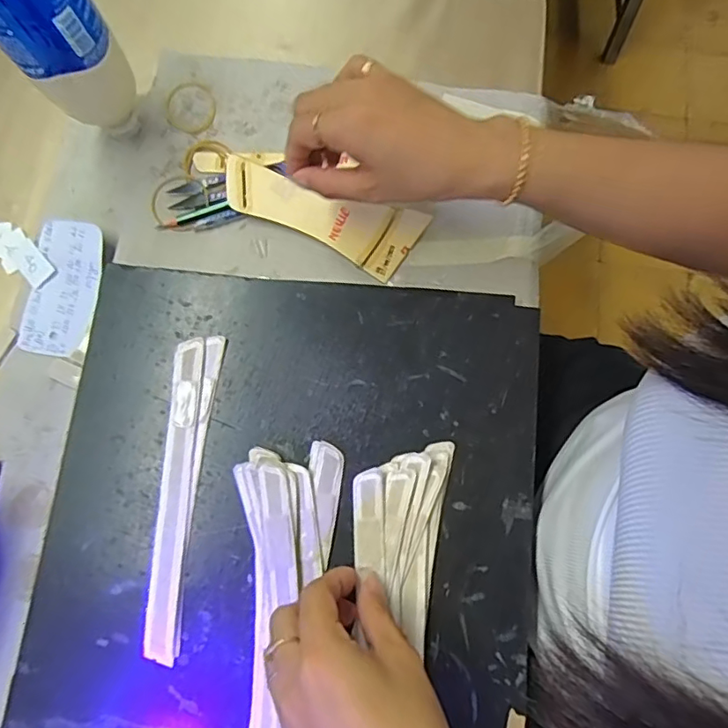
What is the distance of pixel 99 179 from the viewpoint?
0.437 metres

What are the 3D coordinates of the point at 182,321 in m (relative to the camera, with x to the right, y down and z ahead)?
(-0.123, -0.029, 0.366)

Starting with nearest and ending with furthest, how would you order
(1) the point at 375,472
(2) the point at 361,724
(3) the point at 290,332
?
1. (2) the point at 361,724
2. (1) the point at 375,472
3. (3) the point at 290,332

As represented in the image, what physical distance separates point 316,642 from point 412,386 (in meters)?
0.168

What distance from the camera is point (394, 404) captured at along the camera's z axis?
1.175 feet

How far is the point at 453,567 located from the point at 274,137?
1.163 feet

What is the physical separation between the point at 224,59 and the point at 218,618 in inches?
17.04

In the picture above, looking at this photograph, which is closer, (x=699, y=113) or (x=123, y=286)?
(x=123, y=286)

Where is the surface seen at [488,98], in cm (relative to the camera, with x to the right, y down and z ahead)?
(10.4, -22.2, 45.3)

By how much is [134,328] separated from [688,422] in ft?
1.065

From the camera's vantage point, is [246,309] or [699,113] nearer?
[246,309]

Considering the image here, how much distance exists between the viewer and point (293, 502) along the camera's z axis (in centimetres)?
33.1

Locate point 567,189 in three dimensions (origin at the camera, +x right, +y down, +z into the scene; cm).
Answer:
(12.6, -10.9, 33.7)

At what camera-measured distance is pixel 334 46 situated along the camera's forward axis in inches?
18.82

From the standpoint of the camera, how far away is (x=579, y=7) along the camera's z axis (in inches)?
50.69

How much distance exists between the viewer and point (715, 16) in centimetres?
133.0

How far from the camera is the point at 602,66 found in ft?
4.370

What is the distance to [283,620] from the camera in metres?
0.289

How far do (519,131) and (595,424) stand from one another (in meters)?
0.202

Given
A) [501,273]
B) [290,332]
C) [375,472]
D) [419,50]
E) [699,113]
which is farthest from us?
[699,113]

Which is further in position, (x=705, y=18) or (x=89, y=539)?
(x=705, y=18)

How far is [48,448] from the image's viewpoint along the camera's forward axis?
1.285ft

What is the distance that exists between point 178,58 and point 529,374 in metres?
0.388
